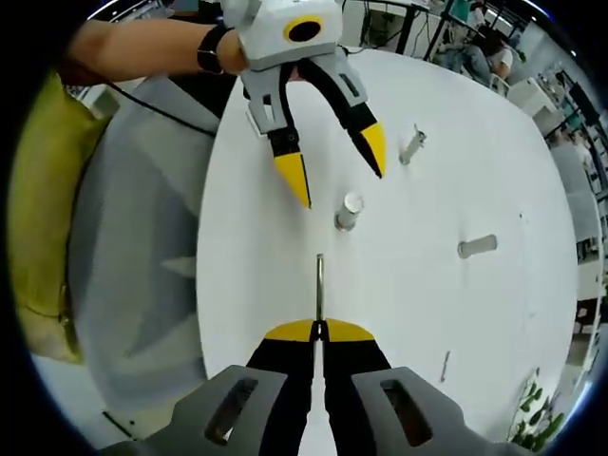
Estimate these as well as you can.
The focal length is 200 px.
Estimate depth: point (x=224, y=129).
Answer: about 28.3 cm
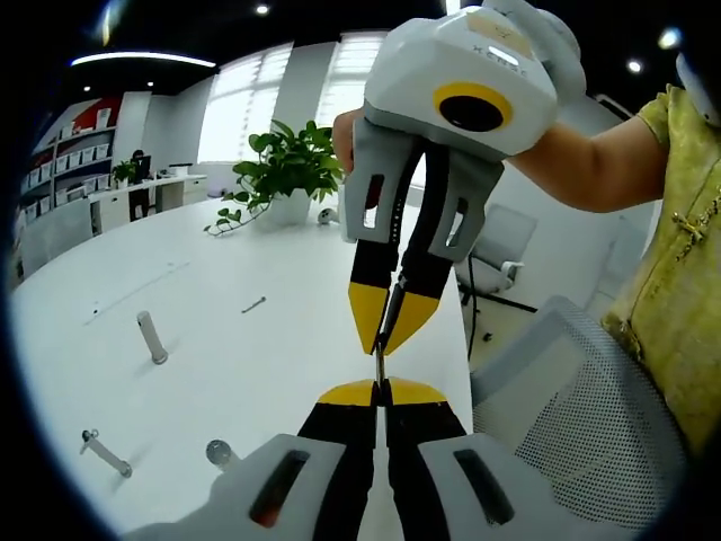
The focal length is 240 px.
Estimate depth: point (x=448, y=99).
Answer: about 5.9 cm
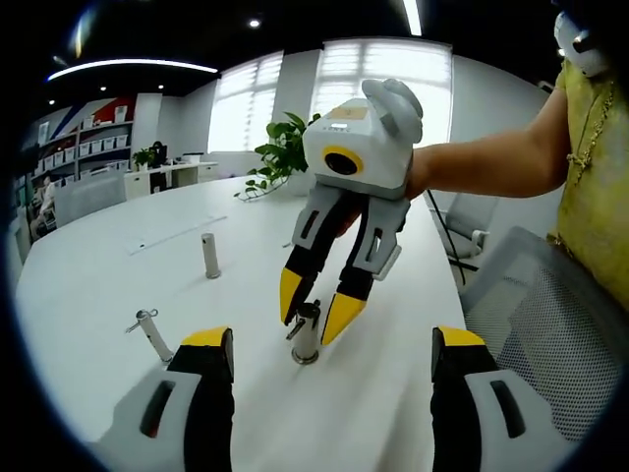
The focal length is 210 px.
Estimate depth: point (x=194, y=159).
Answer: about 283.5 cm
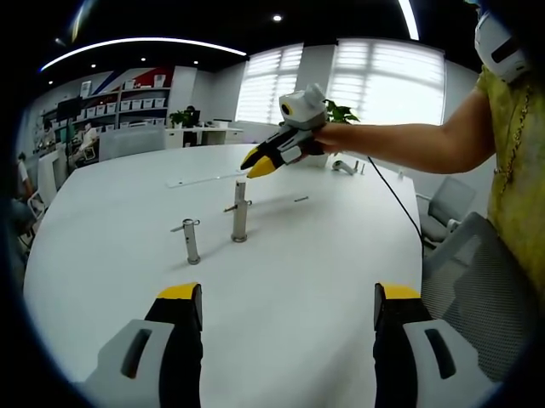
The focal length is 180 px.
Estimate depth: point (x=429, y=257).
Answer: about 28.4 cm
